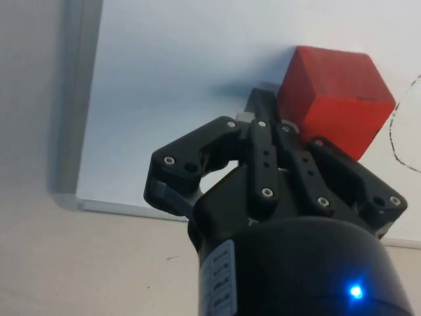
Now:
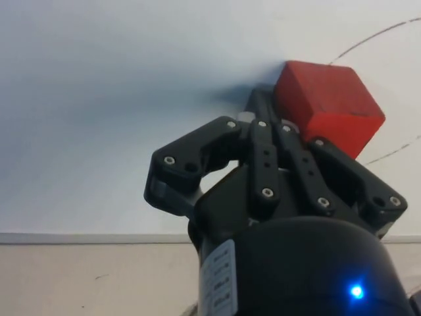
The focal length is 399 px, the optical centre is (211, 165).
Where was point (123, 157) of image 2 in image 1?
hidden
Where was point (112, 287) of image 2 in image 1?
[178, 264]
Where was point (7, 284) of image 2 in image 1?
[83, 249]
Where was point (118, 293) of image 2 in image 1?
[181, 272]
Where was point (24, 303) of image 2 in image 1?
[94, 271]
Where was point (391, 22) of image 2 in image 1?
out of view
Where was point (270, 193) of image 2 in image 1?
moved
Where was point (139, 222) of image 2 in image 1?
hidden
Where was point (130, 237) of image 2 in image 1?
hidden
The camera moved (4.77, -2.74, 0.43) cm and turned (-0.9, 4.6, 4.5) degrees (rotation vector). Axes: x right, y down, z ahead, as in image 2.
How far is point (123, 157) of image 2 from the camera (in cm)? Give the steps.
Same point in image 1: hidden, so can't triangulate
Estimated depth ≈ 31.1 cm
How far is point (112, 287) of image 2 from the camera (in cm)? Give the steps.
Same point in image 1: (178, 264)
Lens distortion: small
Corrected for the turn = (178, 264) rotated by (0.9, -4.6, -4.5) degrees = (153, 262)
Shift in x = 153 − 112 = 41 px
Pixels from centre = 153 − 211 = -58 px
Depth = (focal length × move right − pixels from centre × move ahead) / shift = (399 × 4.77 − (-58) × 0.43) / 41 = (1903.23 − (-24.94)) / 41 = 1928.17 / 41 = 47.0 cm
